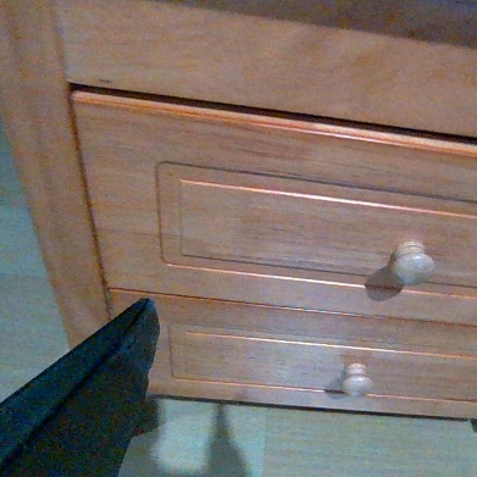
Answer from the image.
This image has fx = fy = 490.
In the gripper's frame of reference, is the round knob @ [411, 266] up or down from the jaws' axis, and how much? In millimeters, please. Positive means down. 92
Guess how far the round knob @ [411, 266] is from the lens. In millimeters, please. 275
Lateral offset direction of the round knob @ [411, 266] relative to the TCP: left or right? right
